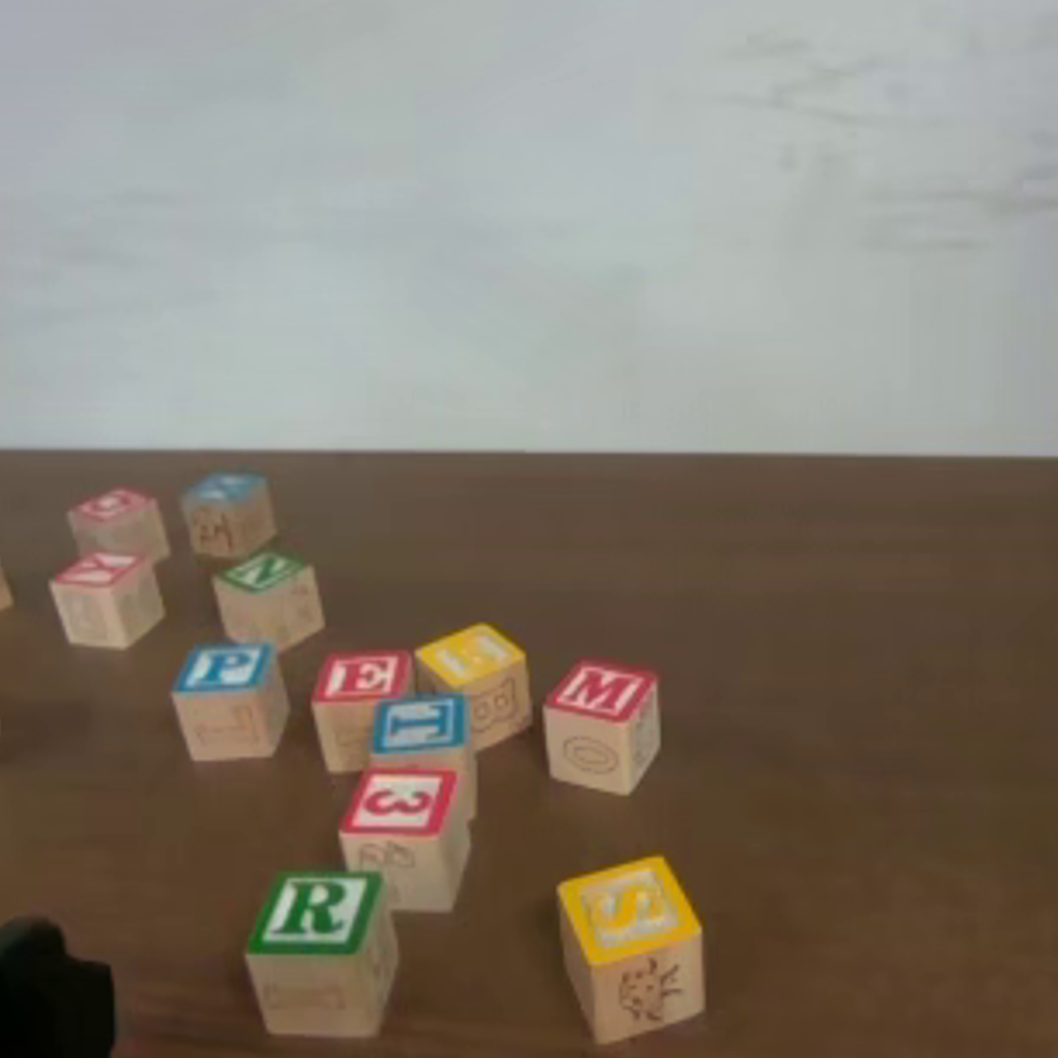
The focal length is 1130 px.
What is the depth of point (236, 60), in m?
0.562
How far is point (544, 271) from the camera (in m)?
0.594
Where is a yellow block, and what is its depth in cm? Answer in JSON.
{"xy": [630, 914], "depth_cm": 29.2}
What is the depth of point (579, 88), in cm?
54.7
